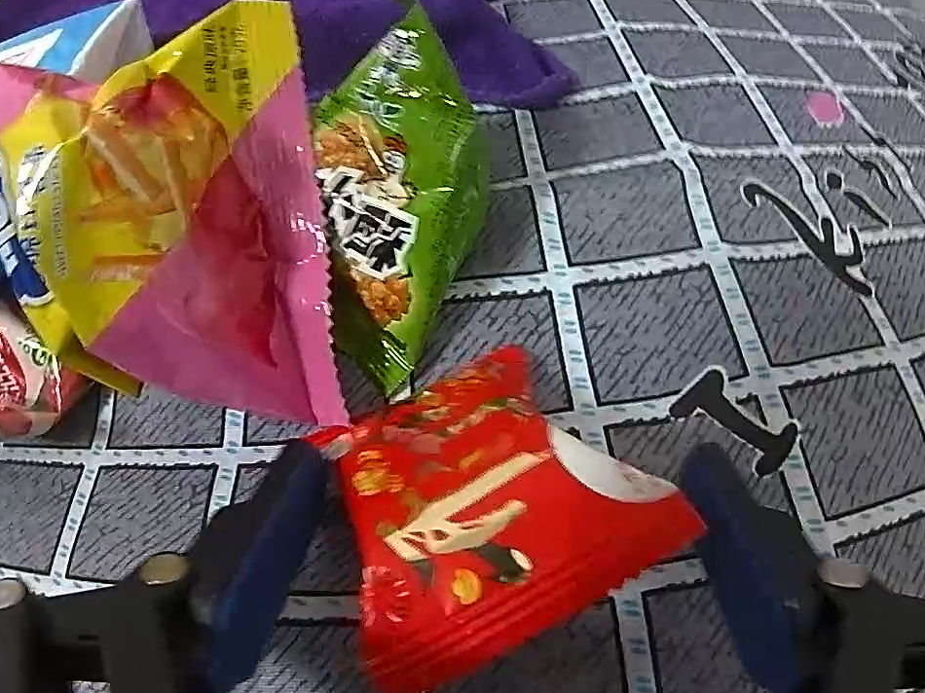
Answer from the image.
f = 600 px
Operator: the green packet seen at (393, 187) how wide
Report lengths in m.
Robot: 0.039 m.
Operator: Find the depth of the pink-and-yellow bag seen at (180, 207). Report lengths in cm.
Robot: 10.7 cm.
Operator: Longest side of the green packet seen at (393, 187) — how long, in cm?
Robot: 7.3 cm.
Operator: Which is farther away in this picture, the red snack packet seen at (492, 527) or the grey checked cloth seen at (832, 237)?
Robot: The grey checked cloth.
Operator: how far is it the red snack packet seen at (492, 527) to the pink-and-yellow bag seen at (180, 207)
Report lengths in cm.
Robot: 8.4 cm.
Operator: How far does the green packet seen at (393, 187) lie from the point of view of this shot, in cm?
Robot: 13.2 cm.
